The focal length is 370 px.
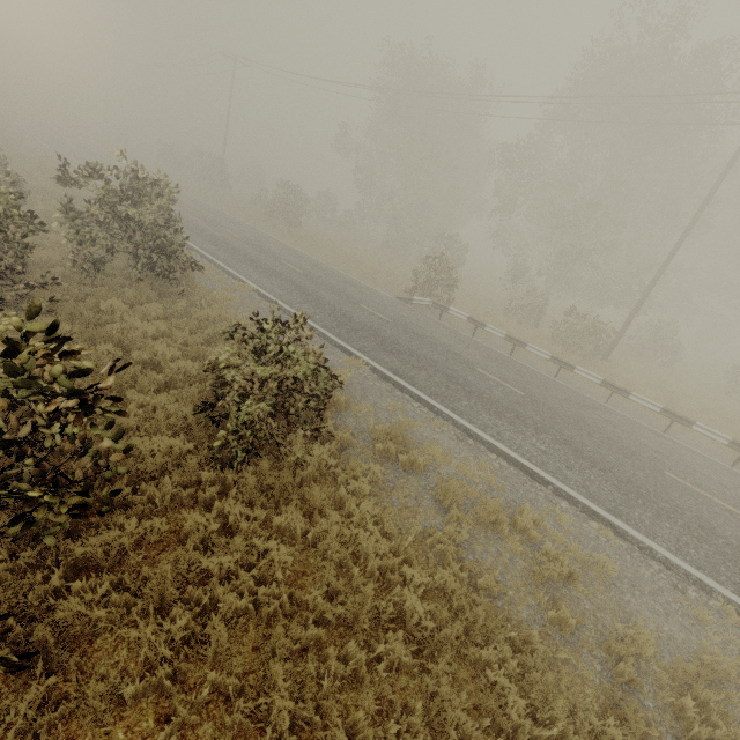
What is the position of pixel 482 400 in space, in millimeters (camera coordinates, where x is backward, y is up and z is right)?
(-10859, -899, 3309)

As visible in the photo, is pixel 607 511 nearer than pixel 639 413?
Yes

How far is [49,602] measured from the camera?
144 inches

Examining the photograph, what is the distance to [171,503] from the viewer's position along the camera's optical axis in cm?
557

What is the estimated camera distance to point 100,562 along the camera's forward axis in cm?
437

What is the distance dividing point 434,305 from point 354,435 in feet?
38.0

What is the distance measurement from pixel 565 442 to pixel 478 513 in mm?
4718

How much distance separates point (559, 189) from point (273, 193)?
2122 centimetres

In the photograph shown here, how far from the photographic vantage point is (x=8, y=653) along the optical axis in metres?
2.95

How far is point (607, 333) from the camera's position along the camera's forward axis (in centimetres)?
1991

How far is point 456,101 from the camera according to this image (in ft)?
99.6

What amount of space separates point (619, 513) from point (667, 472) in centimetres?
347

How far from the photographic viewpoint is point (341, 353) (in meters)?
11.6

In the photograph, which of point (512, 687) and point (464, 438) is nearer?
point (512, 687)

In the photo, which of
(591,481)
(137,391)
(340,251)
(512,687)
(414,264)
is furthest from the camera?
(414,264)

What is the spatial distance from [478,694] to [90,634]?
4424 millimetres

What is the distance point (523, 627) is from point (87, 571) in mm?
5779

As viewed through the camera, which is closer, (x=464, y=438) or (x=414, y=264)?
(x=464, y=438)

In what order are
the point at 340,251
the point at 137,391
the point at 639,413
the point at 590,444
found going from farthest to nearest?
the point at 340,251 → the point at 639,413 → the point at 590,444 → the point at 137,391

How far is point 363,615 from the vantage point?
14.7 feet

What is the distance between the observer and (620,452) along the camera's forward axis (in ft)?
33.7
